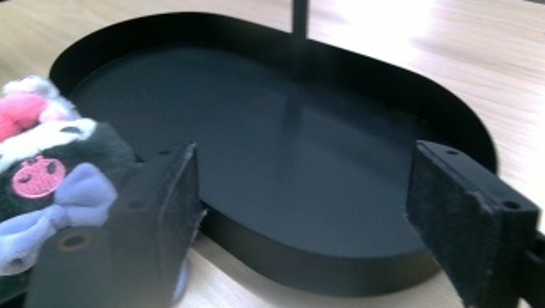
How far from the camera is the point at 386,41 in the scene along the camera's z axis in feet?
1.125

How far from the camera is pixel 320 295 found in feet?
0.517

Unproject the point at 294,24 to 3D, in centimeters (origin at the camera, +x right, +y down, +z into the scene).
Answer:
(1.5, -8.8, 25.2)

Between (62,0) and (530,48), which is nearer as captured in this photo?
(530,48)

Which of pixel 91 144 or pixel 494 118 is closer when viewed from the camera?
pixel 91 144

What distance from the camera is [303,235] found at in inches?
7.00

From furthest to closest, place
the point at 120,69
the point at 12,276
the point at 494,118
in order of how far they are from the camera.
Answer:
the point at 120,69 → the point at 494,118 → the point at 12,276

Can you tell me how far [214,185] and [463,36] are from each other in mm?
288

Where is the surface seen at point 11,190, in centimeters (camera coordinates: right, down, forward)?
(-10.8, 1.5, 15.3)

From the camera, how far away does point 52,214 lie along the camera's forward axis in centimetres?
14.9

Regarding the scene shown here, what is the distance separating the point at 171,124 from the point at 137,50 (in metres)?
0.119

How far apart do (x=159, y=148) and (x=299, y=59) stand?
0.382 ft

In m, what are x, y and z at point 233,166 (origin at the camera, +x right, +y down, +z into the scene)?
(-0.023, 0.007, 0.213)

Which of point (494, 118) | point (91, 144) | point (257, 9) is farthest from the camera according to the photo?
point (257, 9)

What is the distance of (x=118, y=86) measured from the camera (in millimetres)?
283

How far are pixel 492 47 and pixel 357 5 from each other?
5.83 inches

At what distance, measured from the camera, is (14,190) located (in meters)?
0.153

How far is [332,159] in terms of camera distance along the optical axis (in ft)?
0.712

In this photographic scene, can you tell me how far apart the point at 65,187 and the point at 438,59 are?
0.295 metres

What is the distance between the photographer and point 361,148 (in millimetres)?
224

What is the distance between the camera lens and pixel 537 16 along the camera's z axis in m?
0.379

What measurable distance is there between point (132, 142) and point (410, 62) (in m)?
0.231

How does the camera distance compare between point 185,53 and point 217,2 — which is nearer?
point 185,53
